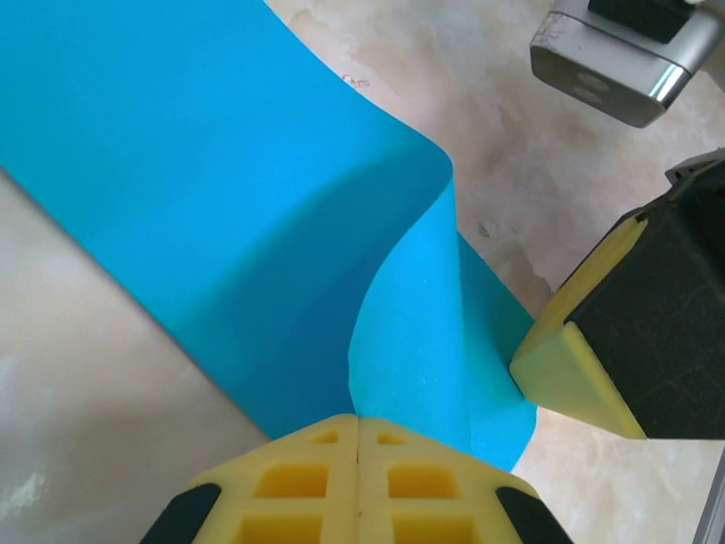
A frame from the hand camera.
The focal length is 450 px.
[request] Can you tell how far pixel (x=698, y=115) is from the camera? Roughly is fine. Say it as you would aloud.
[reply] Twenty-eight centimetres.
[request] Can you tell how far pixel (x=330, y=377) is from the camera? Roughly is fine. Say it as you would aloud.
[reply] Twelve centimetres.
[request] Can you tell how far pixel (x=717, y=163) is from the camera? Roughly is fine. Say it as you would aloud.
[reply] Ten centimetres.
